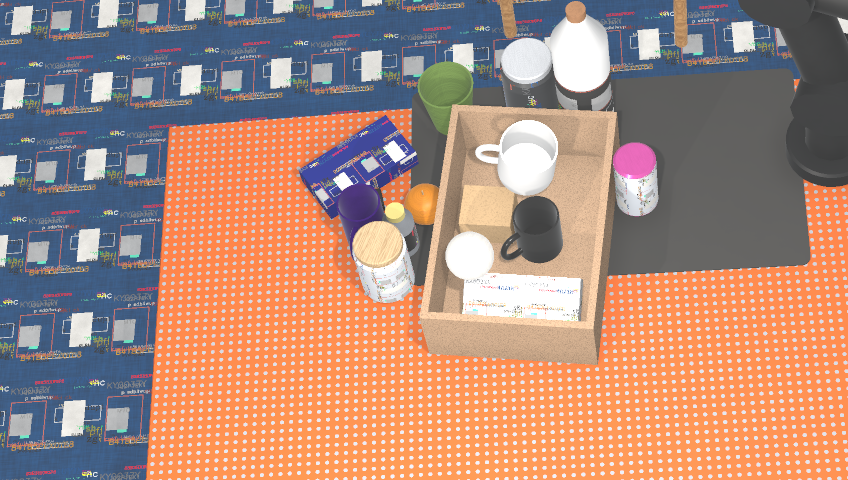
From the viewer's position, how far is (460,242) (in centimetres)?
309.5

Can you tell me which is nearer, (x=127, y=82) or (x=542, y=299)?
(x=542, y=299)

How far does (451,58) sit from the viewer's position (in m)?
4.589

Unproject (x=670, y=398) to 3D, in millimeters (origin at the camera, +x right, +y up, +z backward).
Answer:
(369, -237, -3086)

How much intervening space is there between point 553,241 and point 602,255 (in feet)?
0.354

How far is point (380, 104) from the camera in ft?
14.936

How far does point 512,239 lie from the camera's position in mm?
3165

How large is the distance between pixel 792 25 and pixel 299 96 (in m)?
1.861

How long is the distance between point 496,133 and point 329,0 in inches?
59.52

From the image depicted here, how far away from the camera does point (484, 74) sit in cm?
455.6

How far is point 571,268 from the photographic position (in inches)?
126.44

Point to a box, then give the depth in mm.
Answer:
(359, 163), 3315 mm

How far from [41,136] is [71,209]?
0.215 m

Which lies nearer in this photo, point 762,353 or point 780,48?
point 762,353

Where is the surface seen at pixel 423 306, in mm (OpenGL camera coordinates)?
(-1, -99, -3079)

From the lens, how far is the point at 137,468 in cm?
418.8

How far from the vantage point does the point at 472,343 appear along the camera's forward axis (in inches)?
122.86

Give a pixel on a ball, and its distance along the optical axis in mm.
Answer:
(469, 255), 3085 mm
